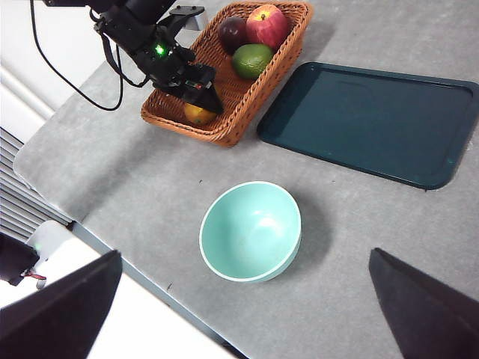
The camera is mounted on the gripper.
the bowl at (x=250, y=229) vs the plate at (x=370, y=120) nearest fingers:
The bowl
distance, fingertips to the basket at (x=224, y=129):
355 mm
remaining fingertip advance to the orange:
431 mm
the orange left/right from fingers:
78 mm left
